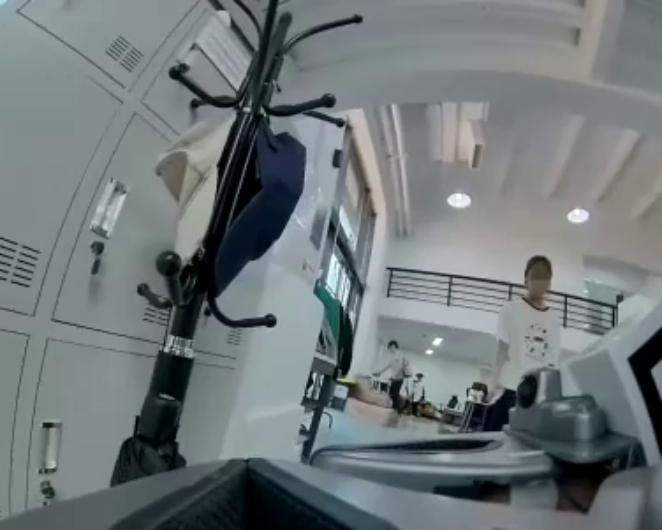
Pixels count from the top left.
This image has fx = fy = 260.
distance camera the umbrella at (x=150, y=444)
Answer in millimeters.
Around 210 millimeters.

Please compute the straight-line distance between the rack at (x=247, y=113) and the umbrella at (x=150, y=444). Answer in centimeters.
Approximately 48 centimeters.

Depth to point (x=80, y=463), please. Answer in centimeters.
Point (x=80, y=463) sits about 24 centimeters away.

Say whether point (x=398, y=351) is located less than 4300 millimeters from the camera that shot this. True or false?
False.

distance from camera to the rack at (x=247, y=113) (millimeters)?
It's about 383 millimeters away.

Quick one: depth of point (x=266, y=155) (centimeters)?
The depth is 35 centimeters.

